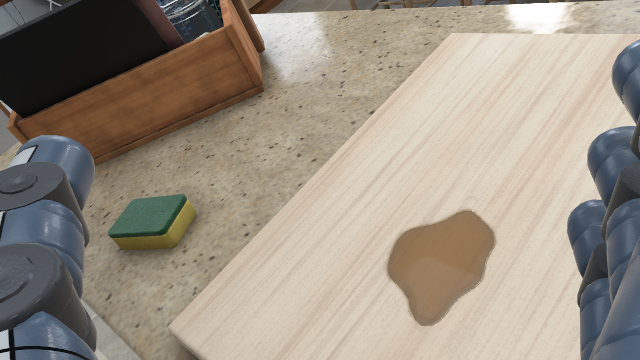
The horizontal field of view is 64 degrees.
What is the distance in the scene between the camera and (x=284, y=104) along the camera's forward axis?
0.79m

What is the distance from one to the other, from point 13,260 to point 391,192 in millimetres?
423

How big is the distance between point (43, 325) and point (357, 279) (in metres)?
0.36

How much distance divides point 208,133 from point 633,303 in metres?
0.79

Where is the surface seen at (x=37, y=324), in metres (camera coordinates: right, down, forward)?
(-0.045, 0.023, 0.080)

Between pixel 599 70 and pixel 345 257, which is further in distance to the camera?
pixel 599 70

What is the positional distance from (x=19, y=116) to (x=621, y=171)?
92.7 cm

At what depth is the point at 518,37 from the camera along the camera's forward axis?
0.62 m

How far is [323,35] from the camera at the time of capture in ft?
3.08

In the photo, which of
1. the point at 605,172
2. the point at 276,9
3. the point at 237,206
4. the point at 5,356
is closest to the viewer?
the point at 5,356

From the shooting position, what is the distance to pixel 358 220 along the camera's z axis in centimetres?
48.4

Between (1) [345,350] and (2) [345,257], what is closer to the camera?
(1) [345,350]

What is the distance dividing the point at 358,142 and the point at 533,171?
20.1 cm

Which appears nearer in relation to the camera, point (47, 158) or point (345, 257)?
point (47, 158)

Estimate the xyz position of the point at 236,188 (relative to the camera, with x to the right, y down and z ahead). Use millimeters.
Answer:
(-109, 11, 663)

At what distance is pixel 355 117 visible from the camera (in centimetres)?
68.3

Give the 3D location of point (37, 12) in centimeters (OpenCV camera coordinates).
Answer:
(-349.9, -207.5, 629.2)

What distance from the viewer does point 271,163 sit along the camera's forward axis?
2.218ft

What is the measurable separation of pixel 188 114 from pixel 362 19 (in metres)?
0.36

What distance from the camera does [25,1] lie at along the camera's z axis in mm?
6180

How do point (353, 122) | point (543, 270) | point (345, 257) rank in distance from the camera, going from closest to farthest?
1. point (543, 270)
2. point (345, 257)
3. point (353, 122)

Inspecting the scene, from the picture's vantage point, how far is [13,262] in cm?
9.1

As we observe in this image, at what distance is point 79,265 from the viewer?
106mm
